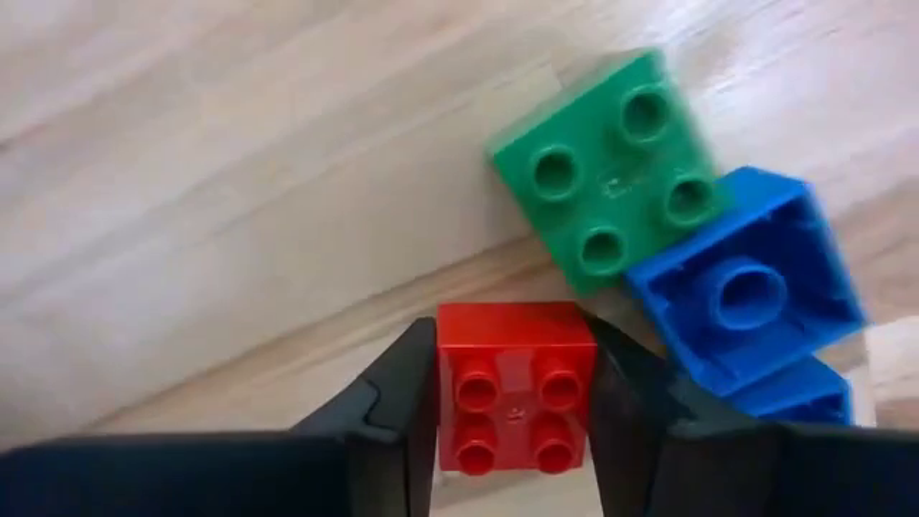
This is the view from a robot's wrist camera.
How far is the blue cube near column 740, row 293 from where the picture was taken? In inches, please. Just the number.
3.4
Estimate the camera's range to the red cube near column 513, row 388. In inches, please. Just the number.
3.7
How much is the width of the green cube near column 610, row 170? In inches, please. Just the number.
1.3
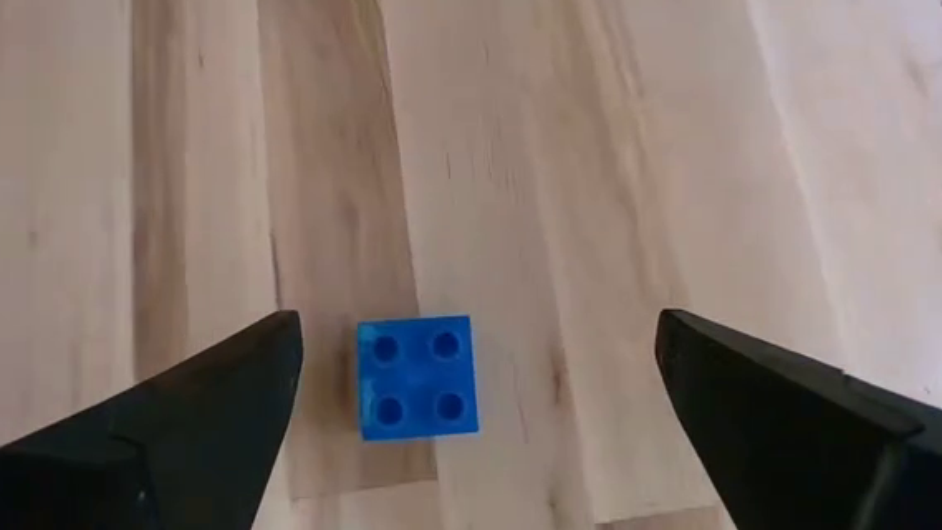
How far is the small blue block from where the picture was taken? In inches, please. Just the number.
5.6
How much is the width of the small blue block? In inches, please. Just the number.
1.3
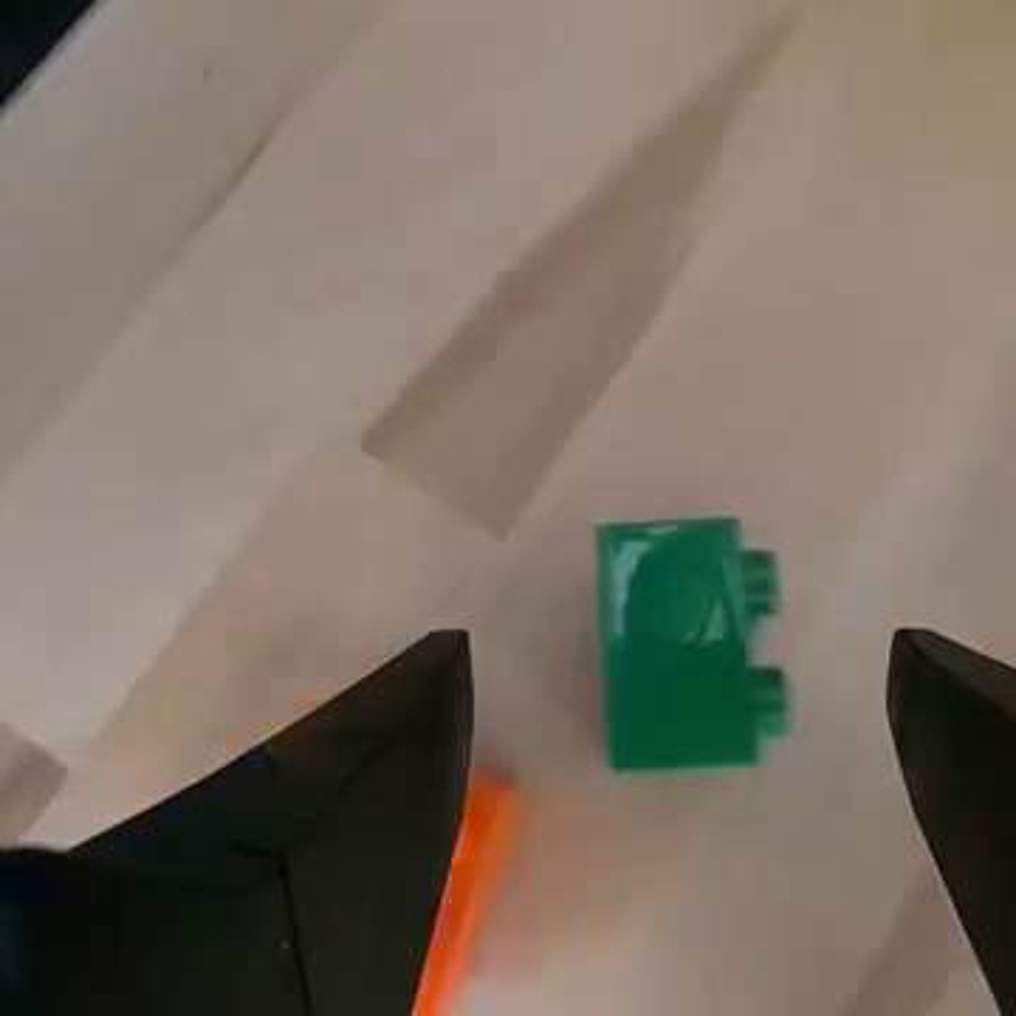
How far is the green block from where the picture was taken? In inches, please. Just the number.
4.8
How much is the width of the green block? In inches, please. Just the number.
0.8
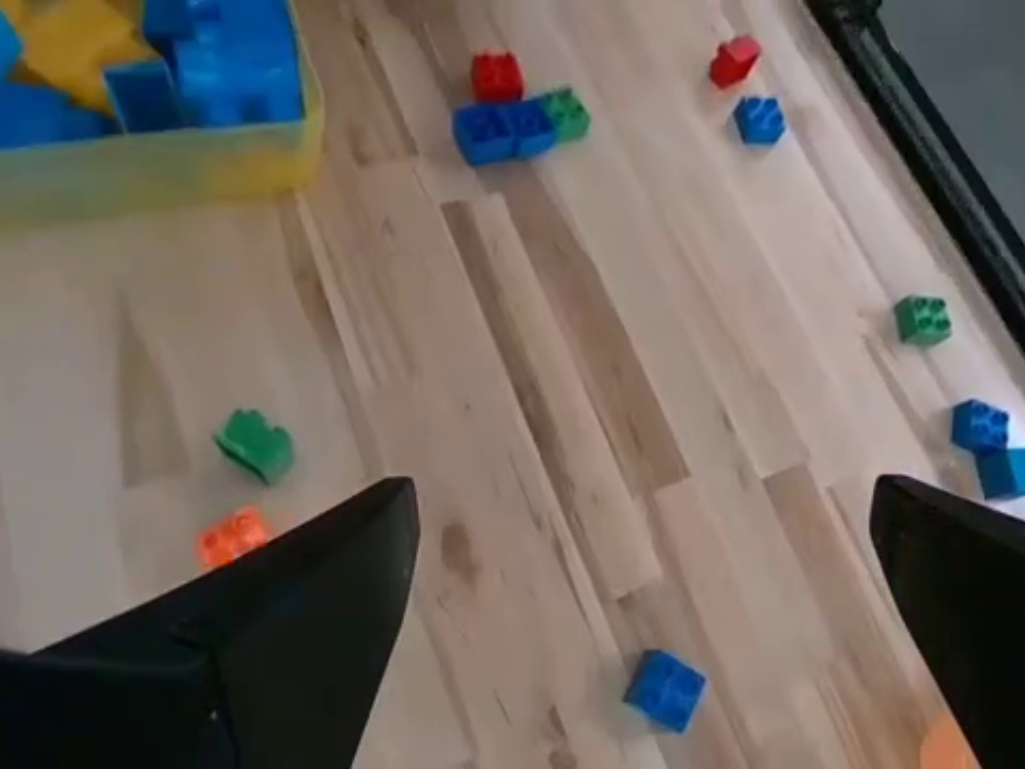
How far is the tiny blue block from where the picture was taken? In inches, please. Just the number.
14.5
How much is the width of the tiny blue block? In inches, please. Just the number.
1.4
